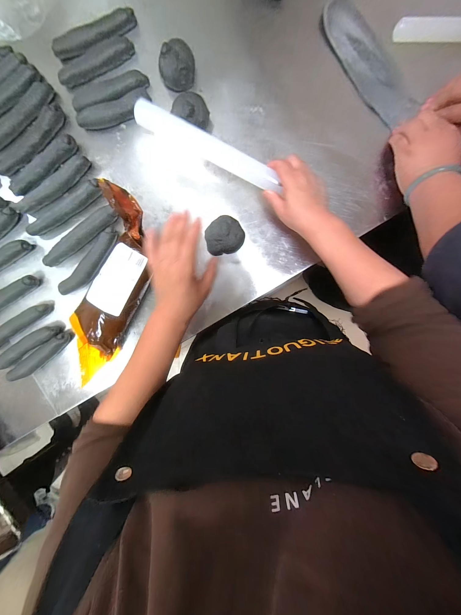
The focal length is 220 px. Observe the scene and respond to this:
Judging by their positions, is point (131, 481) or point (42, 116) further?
point (42, 116)

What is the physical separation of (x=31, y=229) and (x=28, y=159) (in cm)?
12.9

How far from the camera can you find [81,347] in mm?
409

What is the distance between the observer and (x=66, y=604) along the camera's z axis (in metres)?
0.132

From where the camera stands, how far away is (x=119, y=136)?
42.0 centimetres

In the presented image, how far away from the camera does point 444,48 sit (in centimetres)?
35.1

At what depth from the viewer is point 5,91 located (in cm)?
41.3

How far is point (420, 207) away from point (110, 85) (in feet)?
1.813

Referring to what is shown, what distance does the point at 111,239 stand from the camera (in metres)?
0.425

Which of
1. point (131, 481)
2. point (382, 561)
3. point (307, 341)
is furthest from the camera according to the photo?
point (307, 341)

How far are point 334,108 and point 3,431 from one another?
91.8cm

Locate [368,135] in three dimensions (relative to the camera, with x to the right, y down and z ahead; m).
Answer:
(0.240, -0.298, 0.387)

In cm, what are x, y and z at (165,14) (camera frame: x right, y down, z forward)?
(-11.8, -53.4, 40.6)

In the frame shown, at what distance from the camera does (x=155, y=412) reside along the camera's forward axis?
0.755 ft

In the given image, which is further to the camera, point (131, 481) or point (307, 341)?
point (307, 341)

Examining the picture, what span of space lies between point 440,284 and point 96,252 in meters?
0.533

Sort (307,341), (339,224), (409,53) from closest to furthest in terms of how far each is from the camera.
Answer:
(307,341)
(339,224)
(409,53)

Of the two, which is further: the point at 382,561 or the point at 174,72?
the point at 174,72

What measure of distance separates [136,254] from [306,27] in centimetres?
49.0

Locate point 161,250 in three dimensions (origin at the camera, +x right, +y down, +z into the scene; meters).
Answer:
(-0.097, -0.080, 0.312)

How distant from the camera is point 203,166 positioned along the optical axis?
403mm

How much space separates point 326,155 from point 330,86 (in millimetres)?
112

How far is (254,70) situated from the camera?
15.87 inches
